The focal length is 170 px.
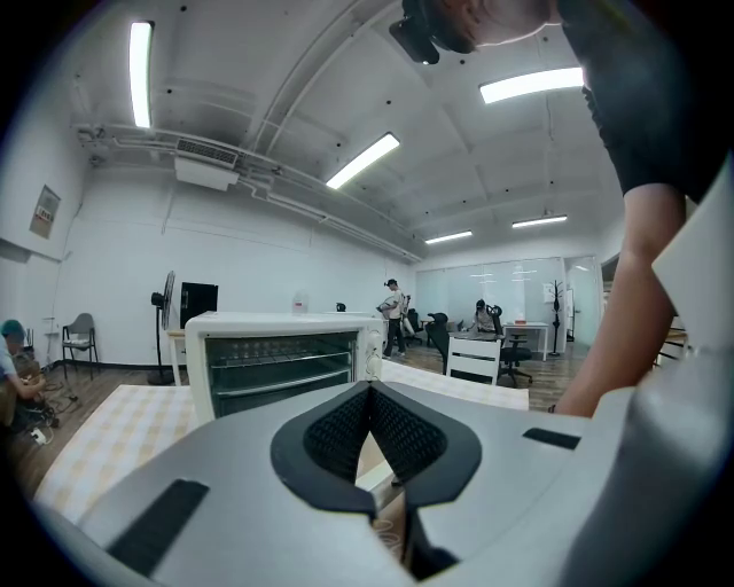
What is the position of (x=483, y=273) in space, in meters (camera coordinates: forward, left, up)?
(4.327, -3.275, 0.654)

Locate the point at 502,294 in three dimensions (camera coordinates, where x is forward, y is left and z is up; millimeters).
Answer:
(3907, -3595, 68)

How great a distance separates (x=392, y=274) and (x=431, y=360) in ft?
8.934

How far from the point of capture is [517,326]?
3076 mm

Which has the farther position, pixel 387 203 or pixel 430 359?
pixel 387 203

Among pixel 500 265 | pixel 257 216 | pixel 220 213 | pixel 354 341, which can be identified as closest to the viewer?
pixel 354 341

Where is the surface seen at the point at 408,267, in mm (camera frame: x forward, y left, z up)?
(5741, -1424, 983)

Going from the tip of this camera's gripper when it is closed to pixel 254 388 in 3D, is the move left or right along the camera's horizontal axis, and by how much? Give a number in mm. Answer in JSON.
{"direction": "left", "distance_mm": 218}

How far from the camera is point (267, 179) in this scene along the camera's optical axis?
7.144 feet

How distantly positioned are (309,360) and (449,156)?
144.02 inches

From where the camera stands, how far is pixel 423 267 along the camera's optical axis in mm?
5641

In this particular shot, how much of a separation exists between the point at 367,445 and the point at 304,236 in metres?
3.522

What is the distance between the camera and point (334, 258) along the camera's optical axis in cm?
371.2

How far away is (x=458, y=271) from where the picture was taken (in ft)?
15.874

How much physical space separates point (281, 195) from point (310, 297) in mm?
1881

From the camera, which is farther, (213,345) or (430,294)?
(430,294)

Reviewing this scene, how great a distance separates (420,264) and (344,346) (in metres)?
5.782

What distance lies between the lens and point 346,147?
2283 millimetres

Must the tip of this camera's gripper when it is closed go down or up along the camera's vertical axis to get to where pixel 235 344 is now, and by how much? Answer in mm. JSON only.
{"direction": "down", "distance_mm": 27}

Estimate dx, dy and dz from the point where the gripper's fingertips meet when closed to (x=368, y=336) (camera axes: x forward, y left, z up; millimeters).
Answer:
(319, 3, -47)

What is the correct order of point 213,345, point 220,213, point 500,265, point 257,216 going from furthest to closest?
point 500,265 > point 257,216 > point 220,213 > point 213,345

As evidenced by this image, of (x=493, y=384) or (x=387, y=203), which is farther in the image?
(x=387, y=203)

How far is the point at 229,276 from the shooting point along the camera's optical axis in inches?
92.18

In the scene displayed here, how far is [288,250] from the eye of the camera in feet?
9.928

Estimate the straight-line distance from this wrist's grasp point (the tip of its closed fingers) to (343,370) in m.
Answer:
0.334

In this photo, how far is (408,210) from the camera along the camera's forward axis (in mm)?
4277

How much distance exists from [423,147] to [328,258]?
2764mm
